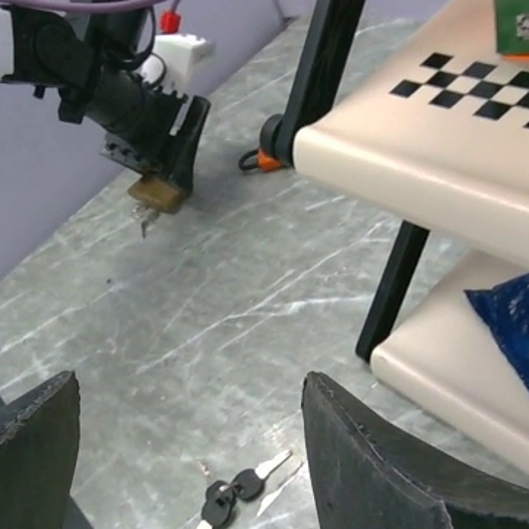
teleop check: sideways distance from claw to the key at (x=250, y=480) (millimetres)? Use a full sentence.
The off-center distance of the key at (x=250, y=480) from the gripper centerline is 35 millimetres to the right.

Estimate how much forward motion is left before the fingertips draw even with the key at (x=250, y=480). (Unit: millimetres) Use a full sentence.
Measured along the approach axis, the fingertips are short of the key at (x=250, y=480) by 103 millimetres.

